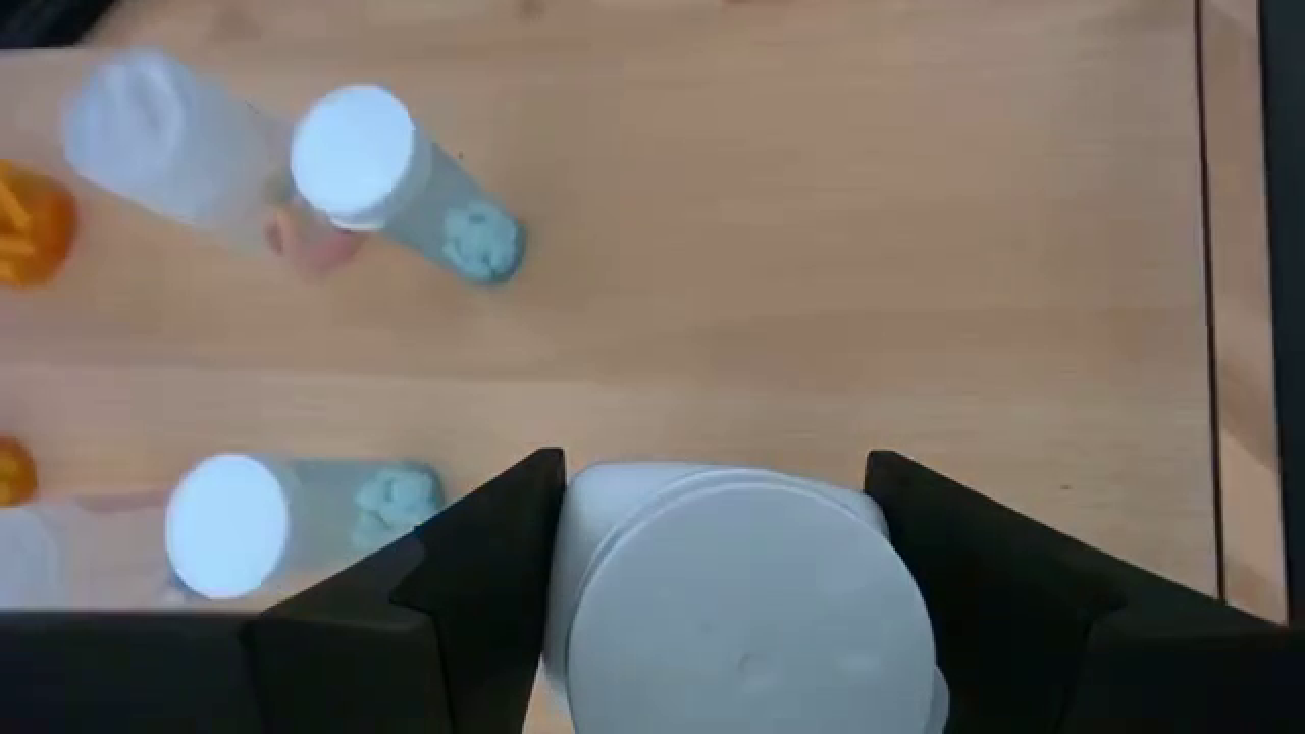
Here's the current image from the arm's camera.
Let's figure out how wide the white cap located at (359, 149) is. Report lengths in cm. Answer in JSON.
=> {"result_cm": 2.6}
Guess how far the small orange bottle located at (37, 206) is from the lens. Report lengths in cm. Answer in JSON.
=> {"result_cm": 20.4}
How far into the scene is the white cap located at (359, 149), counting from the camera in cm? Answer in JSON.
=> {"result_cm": 12.7}
